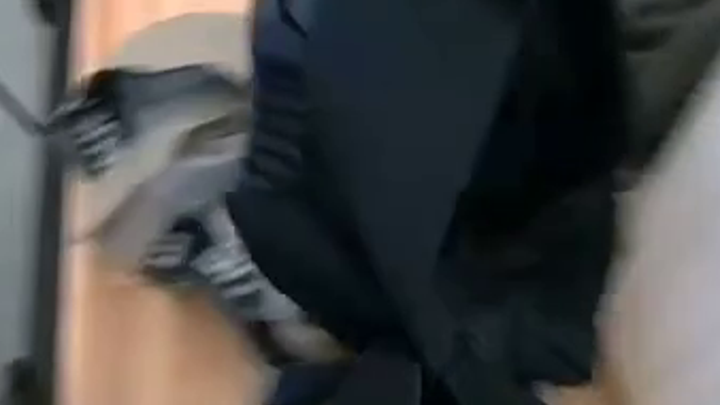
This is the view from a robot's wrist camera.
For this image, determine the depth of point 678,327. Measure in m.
0.347m

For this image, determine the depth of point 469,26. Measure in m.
0.124m

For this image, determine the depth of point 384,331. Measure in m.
0.108m

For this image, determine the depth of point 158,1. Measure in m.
0.508m

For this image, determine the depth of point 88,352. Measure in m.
0.370m

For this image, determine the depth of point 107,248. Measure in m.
0.400m

